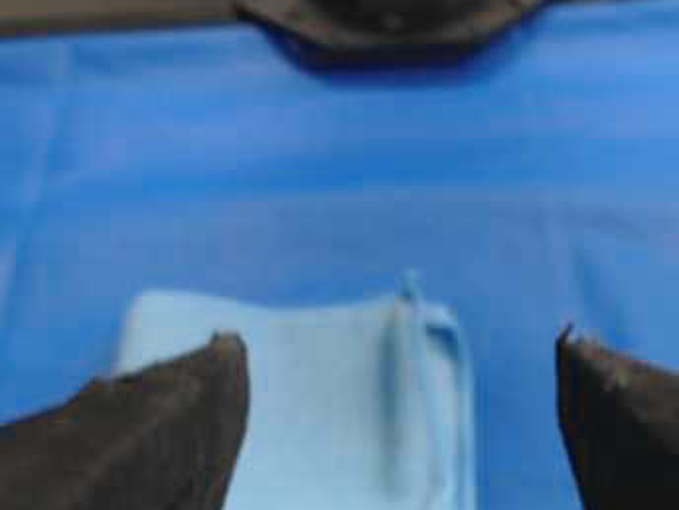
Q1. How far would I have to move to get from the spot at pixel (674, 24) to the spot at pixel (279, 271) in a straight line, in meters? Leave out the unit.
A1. 0.295

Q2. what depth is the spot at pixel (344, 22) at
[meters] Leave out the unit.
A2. 0.740

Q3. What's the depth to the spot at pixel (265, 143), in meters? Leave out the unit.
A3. 0.684

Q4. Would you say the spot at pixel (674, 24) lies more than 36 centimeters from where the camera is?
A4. Yes.

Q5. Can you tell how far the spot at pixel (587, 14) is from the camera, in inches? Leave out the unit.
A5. 29.5

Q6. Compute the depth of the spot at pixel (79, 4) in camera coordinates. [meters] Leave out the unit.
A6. 0.820

